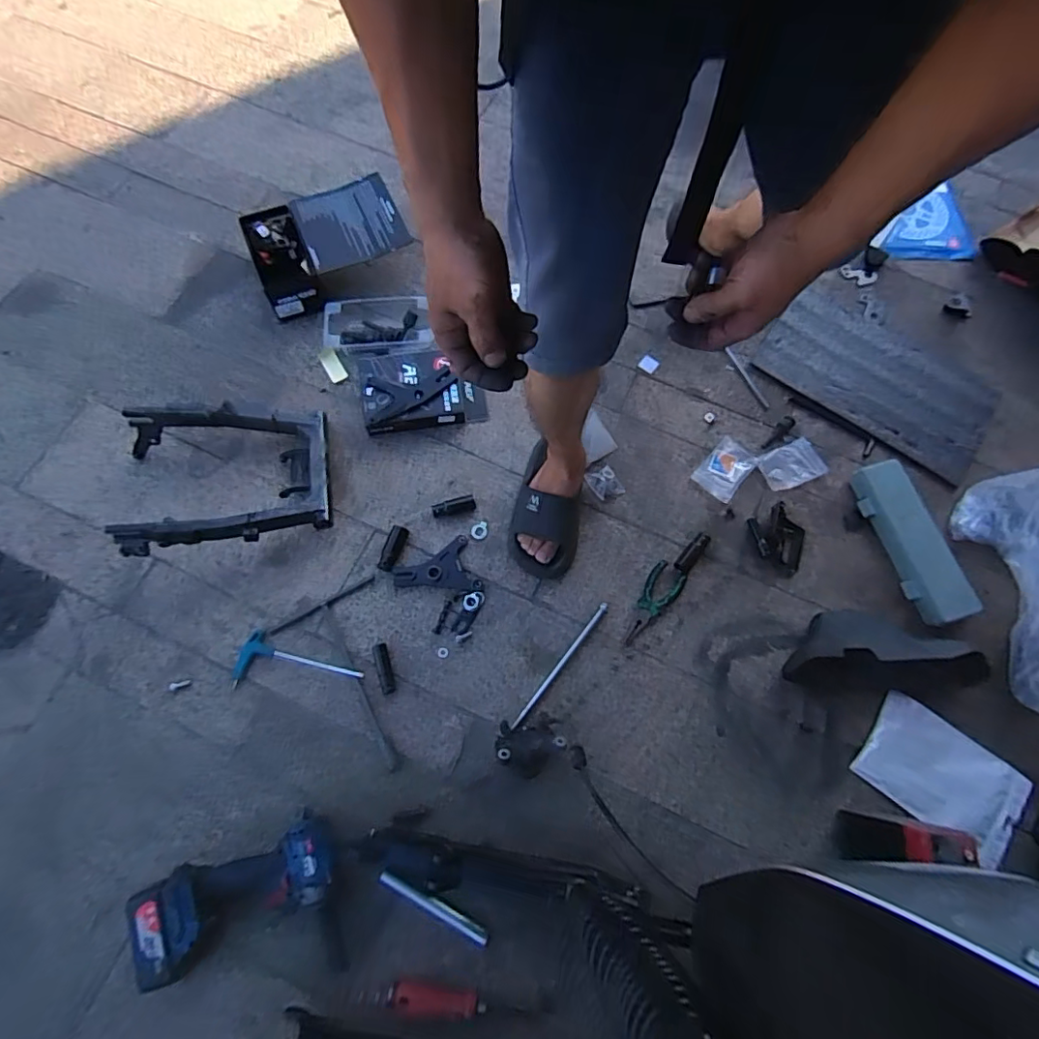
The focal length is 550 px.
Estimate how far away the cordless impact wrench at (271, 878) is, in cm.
71.7
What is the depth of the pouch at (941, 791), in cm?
85.2
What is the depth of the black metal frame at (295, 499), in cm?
90.5
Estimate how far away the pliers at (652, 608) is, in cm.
92.0
